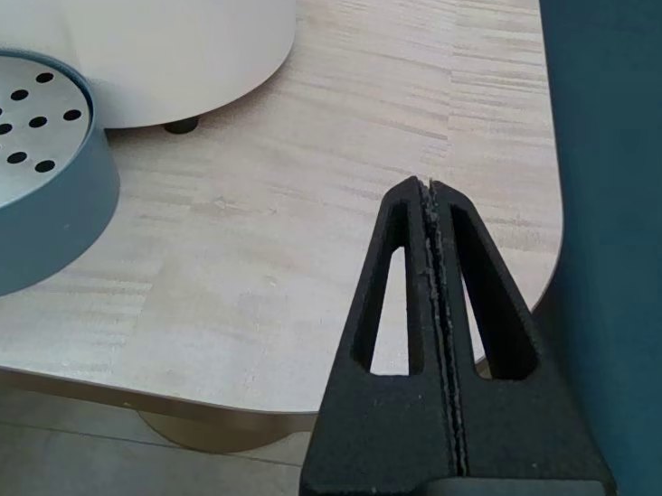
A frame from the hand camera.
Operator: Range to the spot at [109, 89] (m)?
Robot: 0.303 meters
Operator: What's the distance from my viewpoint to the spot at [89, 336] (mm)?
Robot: 260 millimeters
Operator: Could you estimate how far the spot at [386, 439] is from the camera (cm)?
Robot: 7.2 centimeters
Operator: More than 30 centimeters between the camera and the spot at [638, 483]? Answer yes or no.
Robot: Yes
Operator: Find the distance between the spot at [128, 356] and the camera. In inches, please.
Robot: 10.0 inches
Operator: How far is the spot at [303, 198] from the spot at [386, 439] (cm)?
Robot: 24.8 centimeters
